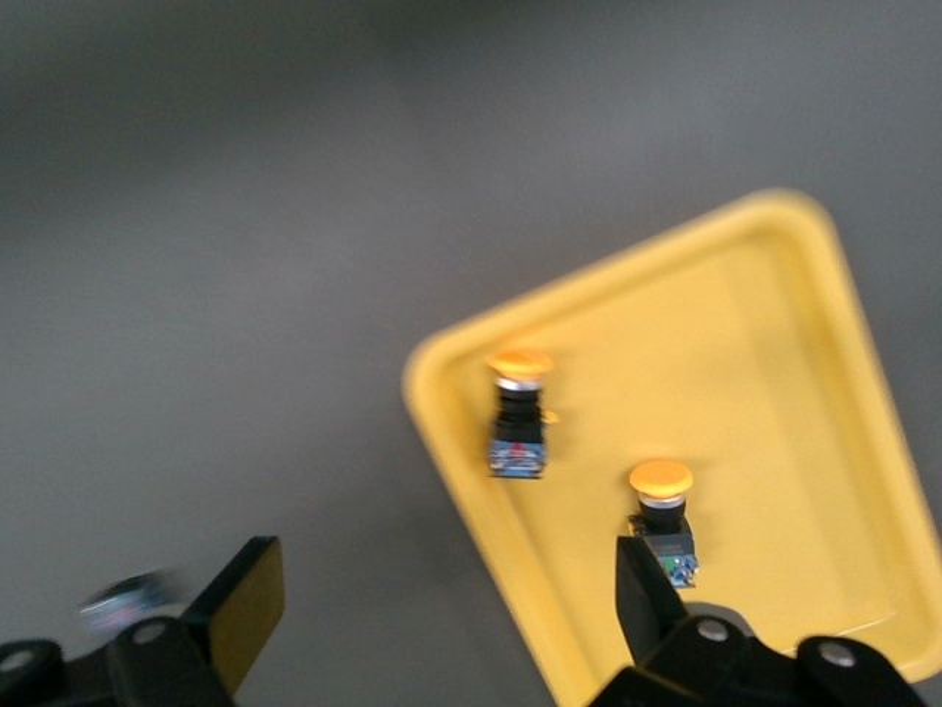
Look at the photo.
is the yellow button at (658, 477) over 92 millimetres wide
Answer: no
